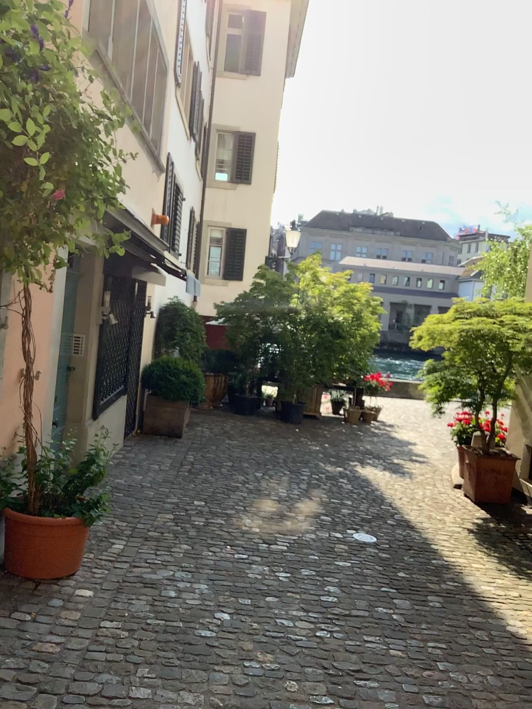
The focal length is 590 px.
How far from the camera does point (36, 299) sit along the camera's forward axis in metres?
3.69

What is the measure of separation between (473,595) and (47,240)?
3282 millimetres

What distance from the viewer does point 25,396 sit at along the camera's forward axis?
3.61m

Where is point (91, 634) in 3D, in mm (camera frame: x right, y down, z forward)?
(-811, 1301, 2740)

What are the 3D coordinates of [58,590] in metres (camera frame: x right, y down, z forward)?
(-1.11, 1.27, 3.17)

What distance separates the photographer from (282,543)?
14.5ft

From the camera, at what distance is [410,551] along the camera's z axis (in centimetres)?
457

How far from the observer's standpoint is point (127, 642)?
2.70 m

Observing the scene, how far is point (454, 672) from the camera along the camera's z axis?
280 cm

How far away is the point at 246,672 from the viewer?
2584mm

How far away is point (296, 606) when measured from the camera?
330 cm

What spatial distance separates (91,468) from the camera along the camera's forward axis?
11.7 feet

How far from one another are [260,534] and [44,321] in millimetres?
2238

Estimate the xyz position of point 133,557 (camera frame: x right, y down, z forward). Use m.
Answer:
(-0.85, 1.30, 3.76)
